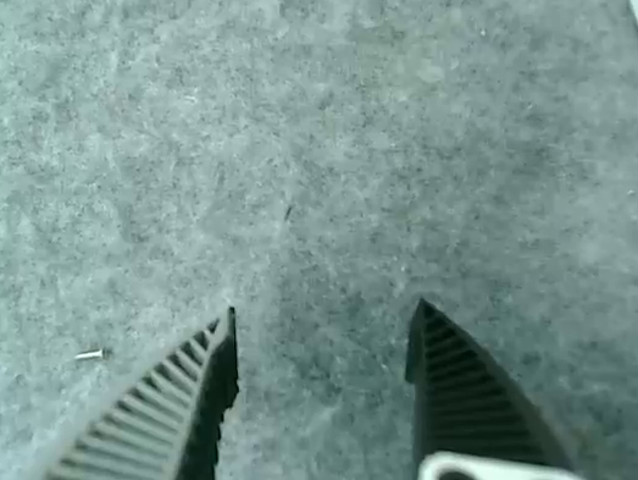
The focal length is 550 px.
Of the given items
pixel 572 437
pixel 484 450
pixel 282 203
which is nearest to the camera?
pixel 484 450

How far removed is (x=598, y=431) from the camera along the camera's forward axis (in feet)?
0.45

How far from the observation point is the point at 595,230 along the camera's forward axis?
0.15m

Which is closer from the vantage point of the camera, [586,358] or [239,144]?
[586,358]

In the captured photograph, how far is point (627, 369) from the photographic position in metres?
0.14

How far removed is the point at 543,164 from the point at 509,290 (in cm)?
3.6

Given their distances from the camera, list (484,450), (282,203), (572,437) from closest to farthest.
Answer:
(484,450), (572,437), (282,203)

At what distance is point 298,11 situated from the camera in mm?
173

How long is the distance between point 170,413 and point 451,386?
49 millimetres

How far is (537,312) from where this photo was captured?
0.476 feet

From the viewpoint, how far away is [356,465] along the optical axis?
142 mm

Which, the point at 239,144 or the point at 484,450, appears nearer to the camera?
the point at 484,450

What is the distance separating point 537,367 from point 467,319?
20 millimetres

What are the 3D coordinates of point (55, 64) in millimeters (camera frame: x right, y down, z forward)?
(-87, -58, 178)

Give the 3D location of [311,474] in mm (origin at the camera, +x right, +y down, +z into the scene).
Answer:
(-2, 60, 143)

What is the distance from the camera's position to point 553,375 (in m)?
0.14

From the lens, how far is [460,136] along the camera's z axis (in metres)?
0.16

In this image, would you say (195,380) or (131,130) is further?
(131,130)

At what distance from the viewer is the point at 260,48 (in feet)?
0.56

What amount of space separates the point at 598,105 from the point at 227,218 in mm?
108

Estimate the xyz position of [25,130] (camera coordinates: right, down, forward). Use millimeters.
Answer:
(-95, -35, 174)

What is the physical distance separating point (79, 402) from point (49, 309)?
29mm
